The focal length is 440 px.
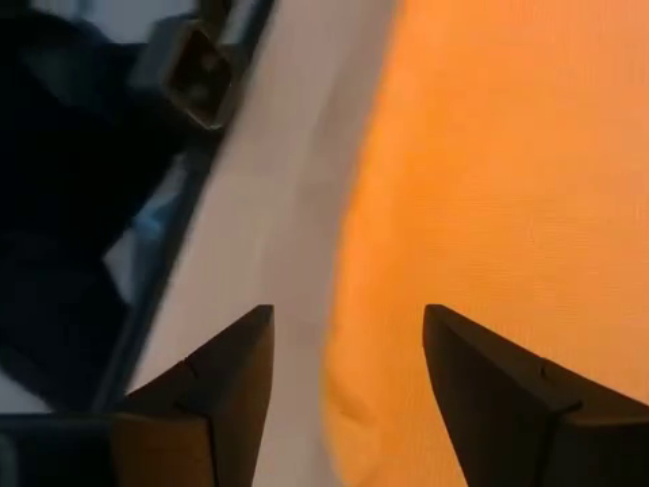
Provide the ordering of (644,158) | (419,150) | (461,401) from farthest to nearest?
(419,150), (644,158), (461,401)

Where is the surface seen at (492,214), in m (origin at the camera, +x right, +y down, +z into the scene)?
(0.068, -0.012, 0.178)

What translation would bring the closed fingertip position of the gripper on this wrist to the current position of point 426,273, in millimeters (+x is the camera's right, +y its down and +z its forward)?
(33, -7, 71)

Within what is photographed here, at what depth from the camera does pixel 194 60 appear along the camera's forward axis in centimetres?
22.4

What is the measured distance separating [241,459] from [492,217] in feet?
0.450

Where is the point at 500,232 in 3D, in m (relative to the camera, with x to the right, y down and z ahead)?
(0.070, -0.005, 0.175)

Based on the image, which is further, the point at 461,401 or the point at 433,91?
the point at 433,91

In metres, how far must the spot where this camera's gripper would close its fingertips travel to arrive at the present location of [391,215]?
0.093

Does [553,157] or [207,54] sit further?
[207,54]

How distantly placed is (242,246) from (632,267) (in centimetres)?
16.2

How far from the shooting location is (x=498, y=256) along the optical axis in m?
0.172

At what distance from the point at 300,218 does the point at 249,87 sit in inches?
3.68

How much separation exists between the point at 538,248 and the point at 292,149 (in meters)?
0.124

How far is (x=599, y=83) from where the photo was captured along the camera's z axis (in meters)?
0.179

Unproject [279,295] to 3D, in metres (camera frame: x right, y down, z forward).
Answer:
(-0.021, 0.024, 0.202)

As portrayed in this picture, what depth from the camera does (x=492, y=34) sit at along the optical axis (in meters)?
0.204

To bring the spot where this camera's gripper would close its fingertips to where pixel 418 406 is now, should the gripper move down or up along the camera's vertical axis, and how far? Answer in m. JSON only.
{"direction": "down", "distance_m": 0.042}

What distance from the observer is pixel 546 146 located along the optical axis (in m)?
0.179

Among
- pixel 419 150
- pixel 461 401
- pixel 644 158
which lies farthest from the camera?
pixel 419 150

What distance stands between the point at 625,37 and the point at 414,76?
3.38 inches

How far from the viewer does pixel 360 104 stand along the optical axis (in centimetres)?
21.9

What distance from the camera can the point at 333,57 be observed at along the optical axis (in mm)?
236

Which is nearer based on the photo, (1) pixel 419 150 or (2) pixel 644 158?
(2) pixel 644 158

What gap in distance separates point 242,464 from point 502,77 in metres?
0.187

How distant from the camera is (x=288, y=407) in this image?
0.184 metres

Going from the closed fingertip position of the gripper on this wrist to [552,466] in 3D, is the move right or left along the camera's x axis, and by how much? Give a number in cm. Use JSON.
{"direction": "right", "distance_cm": 2.4}

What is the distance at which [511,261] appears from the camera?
6.68 inches
